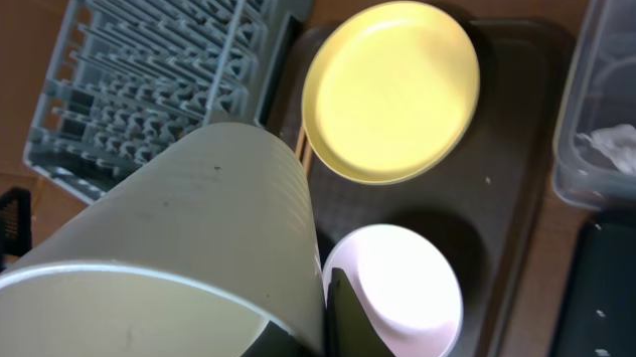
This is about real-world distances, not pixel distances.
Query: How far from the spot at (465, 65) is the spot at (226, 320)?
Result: 0.300 metres
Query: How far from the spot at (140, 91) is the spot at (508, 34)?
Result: 0.558 metres
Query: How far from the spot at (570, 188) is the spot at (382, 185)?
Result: 0.156 metres
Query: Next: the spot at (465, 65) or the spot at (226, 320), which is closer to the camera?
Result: The spot at (226, 320)
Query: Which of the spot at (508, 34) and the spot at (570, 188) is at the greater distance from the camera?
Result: The spot at (508, 34)
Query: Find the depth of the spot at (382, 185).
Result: 0.340 metres
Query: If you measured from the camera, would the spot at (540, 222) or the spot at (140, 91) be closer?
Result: The spot at (540, 222)
